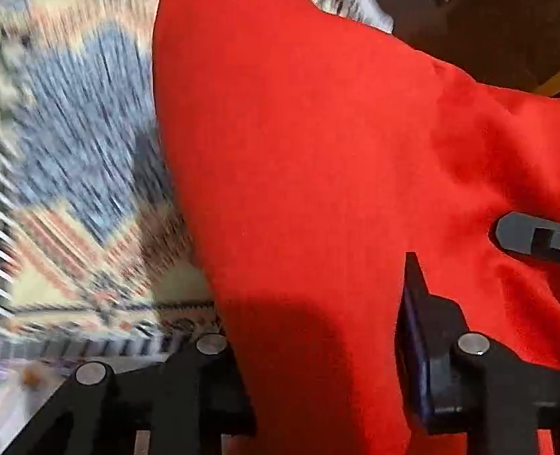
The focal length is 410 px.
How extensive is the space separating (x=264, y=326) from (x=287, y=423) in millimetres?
22

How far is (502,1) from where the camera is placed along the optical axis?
1.582 meters

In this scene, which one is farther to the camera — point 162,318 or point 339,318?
point 162,318

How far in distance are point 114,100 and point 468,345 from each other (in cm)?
22.1

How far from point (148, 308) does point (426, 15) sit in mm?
2079

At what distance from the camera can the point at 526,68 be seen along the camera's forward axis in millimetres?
1555

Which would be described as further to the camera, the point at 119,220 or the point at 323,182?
the point at 119,220

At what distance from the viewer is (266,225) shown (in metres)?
0.094

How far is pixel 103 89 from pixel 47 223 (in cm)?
8.5

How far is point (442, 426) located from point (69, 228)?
19.2cm

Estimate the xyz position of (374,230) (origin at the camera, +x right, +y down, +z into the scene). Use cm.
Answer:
(2.3, 0.1, 9.7)

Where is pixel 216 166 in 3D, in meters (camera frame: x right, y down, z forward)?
(-0.016, -0.015, 0.100)

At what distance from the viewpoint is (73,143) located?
207 millimetres

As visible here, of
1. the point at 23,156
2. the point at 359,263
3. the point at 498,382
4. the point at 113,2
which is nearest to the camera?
the point at 498,382

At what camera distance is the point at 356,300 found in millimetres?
89

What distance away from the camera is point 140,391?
79mm

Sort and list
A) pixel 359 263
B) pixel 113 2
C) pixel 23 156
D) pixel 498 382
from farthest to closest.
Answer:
pixel 113 2 > pixel 23 156 > pixel 359 263 > pixel 498 382

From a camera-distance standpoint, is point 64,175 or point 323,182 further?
point 64,175

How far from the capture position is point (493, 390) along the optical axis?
65 mm

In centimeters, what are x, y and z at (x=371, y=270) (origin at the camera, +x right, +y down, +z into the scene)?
(2.1, 1.0, 9.2)

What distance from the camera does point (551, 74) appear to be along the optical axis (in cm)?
145.1

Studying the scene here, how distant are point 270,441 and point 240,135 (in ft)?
0.239

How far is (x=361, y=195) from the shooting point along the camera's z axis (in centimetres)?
10.0
